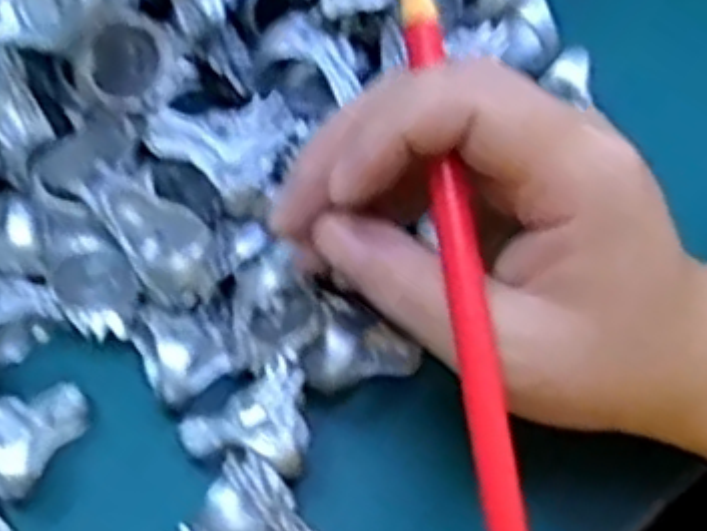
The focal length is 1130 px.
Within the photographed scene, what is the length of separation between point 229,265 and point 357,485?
75 millimetres

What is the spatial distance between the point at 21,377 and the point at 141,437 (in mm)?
40

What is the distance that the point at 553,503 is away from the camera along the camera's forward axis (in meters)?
0.328

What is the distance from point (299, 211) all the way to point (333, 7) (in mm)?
66

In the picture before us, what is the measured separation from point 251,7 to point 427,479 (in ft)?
0.477

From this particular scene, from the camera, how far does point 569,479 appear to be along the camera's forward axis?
0.330 meters

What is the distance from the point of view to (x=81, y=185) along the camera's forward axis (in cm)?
33.2

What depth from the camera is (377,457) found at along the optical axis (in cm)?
33.2

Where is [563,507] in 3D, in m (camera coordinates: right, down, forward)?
(0.061, 0.071, 0.329)

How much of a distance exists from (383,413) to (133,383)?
75 mm

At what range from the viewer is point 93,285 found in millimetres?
335

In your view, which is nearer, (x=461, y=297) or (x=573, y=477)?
(x=461, y=297)

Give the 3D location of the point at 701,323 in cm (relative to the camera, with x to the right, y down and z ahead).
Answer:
(8.5, 1.4, 28.1)

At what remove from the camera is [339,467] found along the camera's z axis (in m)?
0.330

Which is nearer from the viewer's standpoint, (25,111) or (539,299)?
(539,299)

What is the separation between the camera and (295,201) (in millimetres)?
278

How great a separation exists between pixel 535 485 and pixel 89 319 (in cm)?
13.9

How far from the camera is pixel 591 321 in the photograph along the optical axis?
0.865 feet

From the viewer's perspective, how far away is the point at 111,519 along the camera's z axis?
0.320m

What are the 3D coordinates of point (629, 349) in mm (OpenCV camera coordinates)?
(66, 20, 272)

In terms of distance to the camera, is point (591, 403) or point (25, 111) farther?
point (25, 111)
